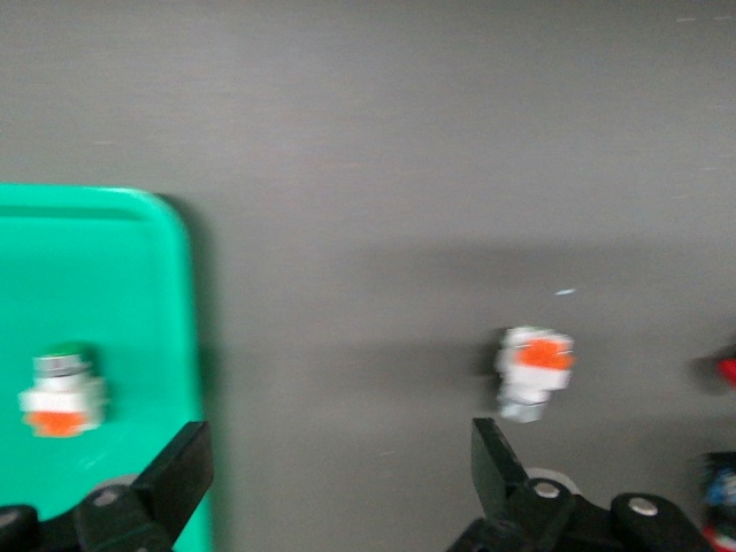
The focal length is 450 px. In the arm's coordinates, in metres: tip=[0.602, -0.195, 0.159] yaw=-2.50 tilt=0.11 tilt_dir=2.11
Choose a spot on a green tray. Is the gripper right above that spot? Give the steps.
Green tray: at (96, 258)
Where the gripper would land: (360, 320)
Offset right in the picture ≈ -0.189 m
Offset up in the picture ≈ 0.050 m
Picture right, in the arm's axes = (cos(yaw), sin(yaw)) = (cos(-2.50), sin(-2.50)) = (-0.801, -0.598)
Picture up, in the arm's axes = (-sin(yaw), cos(yaw)) = (0.598, -0.801)
Move = offset right × picture right + offset up × picture up = -0.189 × (-0.801, -0.598) + 0.050 × (0.598, -0.801) = (0.181, 0.073) m
Target = tip + move = (0.602, -0.195) + (0.181, 0.073) = (0.783, -0.122) m
Distance to move = √(0.181² + 0.073²) = 0.195 m
Lined up (within 0.02 m)? 0.195 ≥ 0.02, so no
